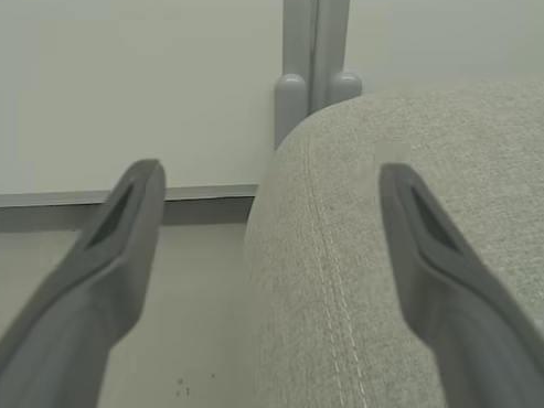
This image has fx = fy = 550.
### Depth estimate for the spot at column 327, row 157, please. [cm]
31.9 centimetres

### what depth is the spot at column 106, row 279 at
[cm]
8.5 centimetres

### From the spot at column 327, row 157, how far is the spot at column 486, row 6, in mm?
410 millimetres

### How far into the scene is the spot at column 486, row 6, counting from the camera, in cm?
60.6 centimetres

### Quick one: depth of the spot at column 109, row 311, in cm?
8.7 centimetres

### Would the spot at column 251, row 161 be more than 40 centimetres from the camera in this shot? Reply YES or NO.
YES

